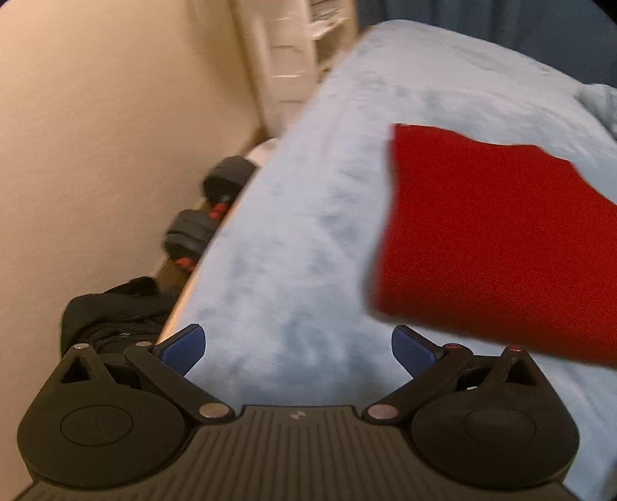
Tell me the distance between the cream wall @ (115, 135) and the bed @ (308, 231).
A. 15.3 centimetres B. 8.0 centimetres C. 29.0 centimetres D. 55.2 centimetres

D

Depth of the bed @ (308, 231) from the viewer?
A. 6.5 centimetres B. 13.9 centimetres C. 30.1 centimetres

C

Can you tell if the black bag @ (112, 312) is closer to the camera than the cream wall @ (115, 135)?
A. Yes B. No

A

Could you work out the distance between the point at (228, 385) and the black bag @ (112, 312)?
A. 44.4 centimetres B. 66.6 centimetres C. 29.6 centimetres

C

